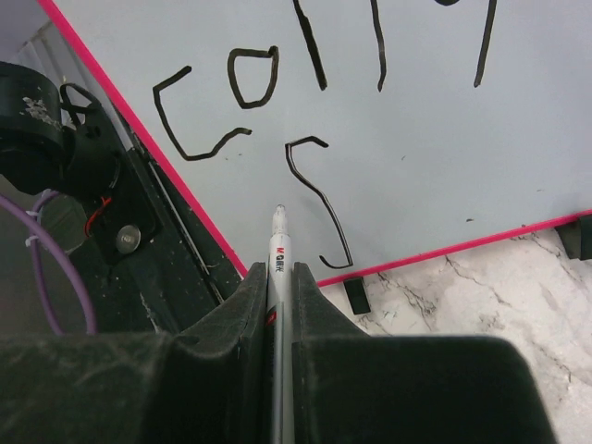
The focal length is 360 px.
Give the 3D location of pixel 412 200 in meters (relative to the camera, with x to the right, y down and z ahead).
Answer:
(0.069, -0.015, 0.222)

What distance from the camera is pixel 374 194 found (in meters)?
0.220

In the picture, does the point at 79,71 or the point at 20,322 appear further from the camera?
the point at 79,71

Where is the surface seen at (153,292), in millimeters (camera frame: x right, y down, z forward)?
(-138, 65, 342)

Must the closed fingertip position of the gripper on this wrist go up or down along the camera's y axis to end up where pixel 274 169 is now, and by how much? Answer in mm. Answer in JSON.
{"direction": "up", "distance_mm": 51}

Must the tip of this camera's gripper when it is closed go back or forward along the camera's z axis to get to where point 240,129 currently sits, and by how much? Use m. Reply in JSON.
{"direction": "forward", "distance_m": 0.044}

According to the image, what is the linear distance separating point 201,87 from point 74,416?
0.569 ft

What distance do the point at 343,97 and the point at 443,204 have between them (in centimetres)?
9.5

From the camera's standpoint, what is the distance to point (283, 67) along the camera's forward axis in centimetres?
17.2

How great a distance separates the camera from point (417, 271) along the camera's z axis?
274mm

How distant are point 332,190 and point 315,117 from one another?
0.047m

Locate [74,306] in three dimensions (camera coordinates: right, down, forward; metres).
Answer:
(-0.230, 0.085, 0.369)

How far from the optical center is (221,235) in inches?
9.57

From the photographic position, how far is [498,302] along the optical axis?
0.827 feet

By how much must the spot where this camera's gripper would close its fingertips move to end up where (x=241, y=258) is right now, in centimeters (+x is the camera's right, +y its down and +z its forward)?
(-3.4, 0.5, 10.8)

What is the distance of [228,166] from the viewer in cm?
20.9

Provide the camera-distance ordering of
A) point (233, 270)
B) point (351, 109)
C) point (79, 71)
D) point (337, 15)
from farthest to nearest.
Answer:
point (79, 71) → point (233, 270) → point (351, 109) → point (337, 15)

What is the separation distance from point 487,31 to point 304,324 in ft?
0.510

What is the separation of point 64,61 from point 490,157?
1.768 ft

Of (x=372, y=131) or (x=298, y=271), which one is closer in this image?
(x=298, y=271)

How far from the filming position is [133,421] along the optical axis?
3.0cm

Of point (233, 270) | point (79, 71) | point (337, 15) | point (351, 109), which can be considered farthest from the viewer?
point (79, 71)

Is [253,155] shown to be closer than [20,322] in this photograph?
Yes

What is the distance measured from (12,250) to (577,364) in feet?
1.802

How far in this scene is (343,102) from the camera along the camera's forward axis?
0.598 feet

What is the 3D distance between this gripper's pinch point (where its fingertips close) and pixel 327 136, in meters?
0.084

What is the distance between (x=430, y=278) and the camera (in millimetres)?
270
